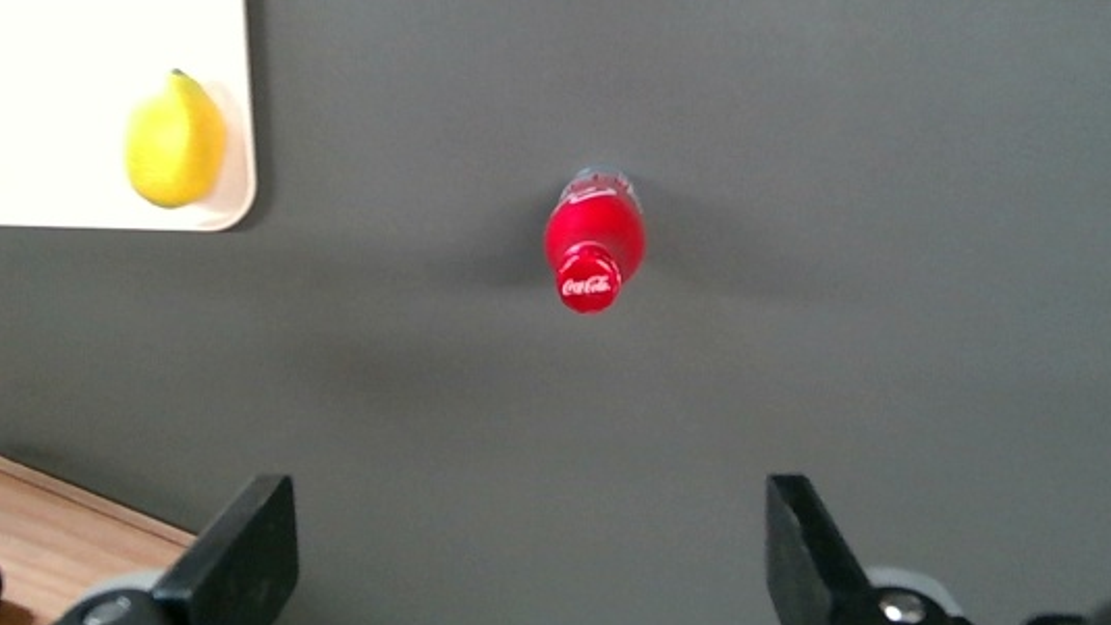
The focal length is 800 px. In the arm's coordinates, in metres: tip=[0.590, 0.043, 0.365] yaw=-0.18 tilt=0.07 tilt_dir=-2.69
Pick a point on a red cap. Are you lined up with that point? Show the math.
Red cap: pixel (588, 275)
Going straight down, the gripper lands at: (575, 267)
Error right in the picture ≈ 0.006 m
Error up in the picture ≈ -0.003 m
Picture right, in the arm's axes = (cos(yaw), sin(yaw)) = (cos(-0.18), sin(-0.18)) = (0.984, -0.179)
Picture up, in the arm's axes = (-sin(yaw), cos(yaw)) = (0.179, 0.984)
Move = error right · picture right + error up · picture up = 0.006 · (0.984, -0.179) + (-0.003) · (0.179, 0.984) = (0.005, -0.004) m
New position = tip + move = (0.590, 0.043) + (0.005, -0.004) = (0.595, 0.039) m
Distance to move = √(0.005² + (-0.004)²) = 0.006 m
Lined up (within 0.02 m)? 0.006 < 0.02, so yes
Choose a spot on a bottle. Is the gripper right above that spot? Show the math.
Bottle: pixel (592, 233)
Going straight down, the gripper lands at: (575, 267)
Error right in the picture ≈ 0.008 m
Error up in the picture ≈ 0.008 m
Picture right, in the arm's axes = (cos(yaw), sin(yaw)) = (cos(-0.18), sin(-0.18)) = (0.984, -0.179)
Picture up, in the arm's axes = (-sin(yaw), cos(yaw)) = (0.179, 0.984)
Move = error right · picture right + error up · picture up = 0.008 · (0.984, -0.179) + 0.008 · (0.179, 0.984) = (0.009, 0.006) m
New position = tip + move = (0.590, 0.043) + (0.009, 0.006) = (0.599, 0.049) m
Distance to move = √(0.009² + 0.006²) = 0.011 m
Lined up (within 0.02 m)? 0.011 < 0.02, so yes
